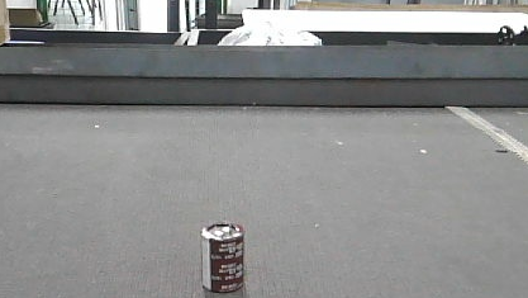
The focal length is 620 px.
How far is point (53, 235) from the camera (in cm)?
52.2
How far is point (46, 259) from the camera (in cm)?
48.4
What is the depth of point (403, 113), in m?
0.872
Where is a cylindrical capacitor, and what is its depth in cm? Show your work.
Location: (223, 239)
Edge pixels: (222, 223), (222, 292)
Apparent span = 292 − 223 = 69 px
Physical span ≈ 4.8 cm
Depth = focal length × physical span / apparent span = 620 × 4.8 / 69 = 43.1 cm
